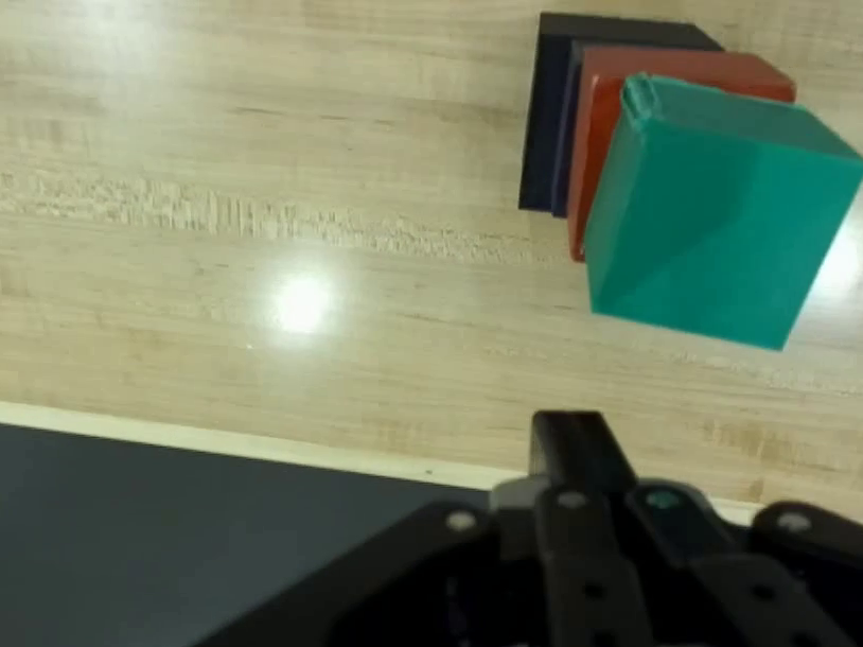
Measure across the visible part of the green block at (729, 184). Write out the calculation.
Actual size ≈ 5.4 cm
Edge pixels: (697, 332), (748, 97)
Size in pixels = √((748 − 697)² + (332 − 97)²) = 240 px
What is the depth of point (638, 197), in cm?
16.0
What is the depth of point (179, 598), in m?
2.004
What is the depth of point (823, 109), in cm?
34.4
